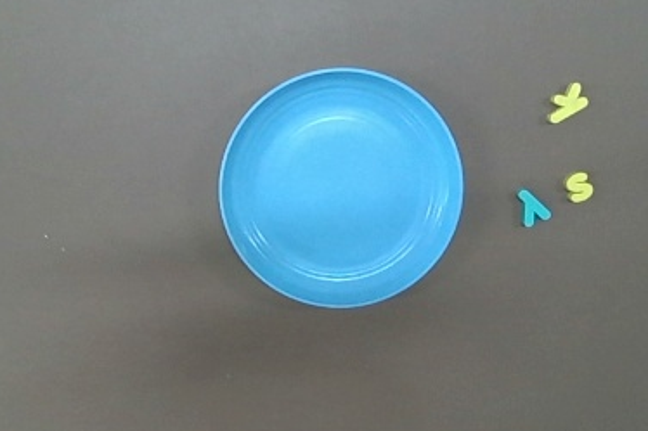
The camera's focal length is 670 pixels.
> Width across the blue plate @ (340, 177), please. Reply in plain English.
Measured across, the blue plate @ (340, 177) comes to 19.5 cm.
